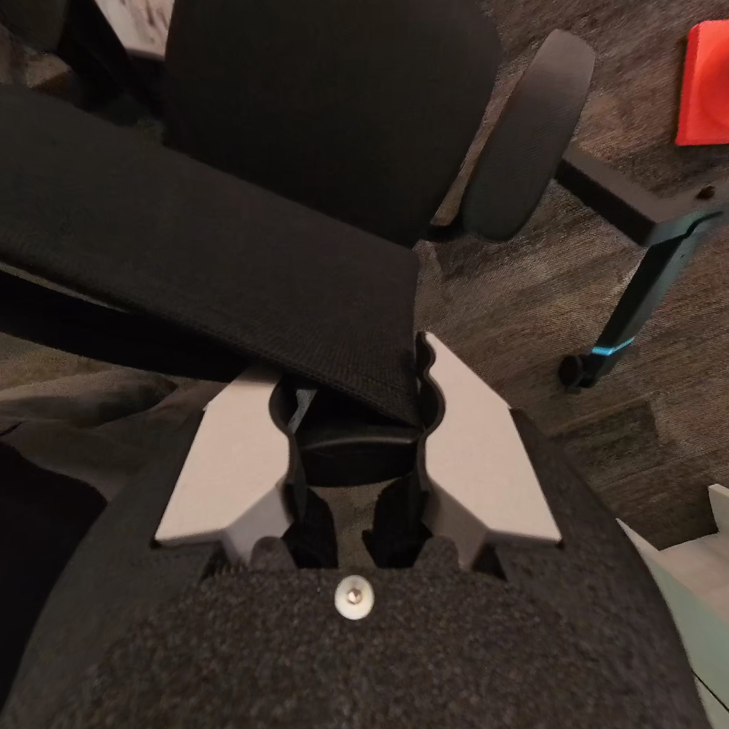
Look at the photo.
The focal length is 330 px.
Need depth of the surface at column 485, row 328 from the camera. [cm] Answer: 106.5 centimeters
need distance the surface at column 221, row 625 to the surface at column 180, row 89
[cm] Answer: 71.9 centimeters
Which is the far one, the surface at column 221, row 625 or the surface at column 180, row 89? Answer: the surface at column 180, row 89
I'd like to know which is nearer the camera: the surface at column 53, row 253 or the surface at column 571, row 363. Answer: the surface at column 53, row 253
